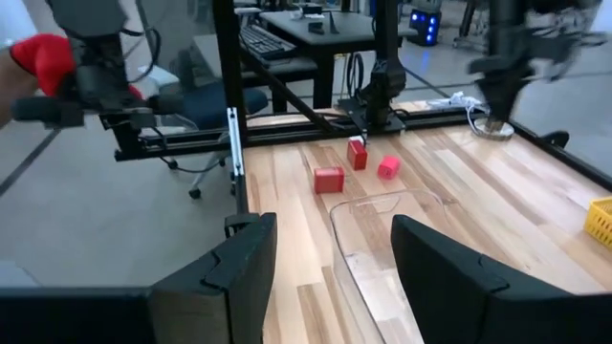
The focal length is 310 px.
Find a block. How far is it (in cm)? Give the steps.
Location: (328, 176)
Edges: (315, 180), (343, 180)
Span in pixels = 343 - 315 = 28 px
Actual span ≈ 5.6 cm
Depth = focal length · actual span / span in pixels = 310 · 5.6 / 28 = 62.0 cm
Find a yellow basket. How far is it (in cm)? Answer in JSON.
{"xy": [598, 225], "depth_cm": 52.0}
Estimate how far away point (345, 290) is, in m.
0.446
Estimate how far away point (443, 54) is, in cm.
474.4
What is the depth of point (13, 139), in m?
2.621
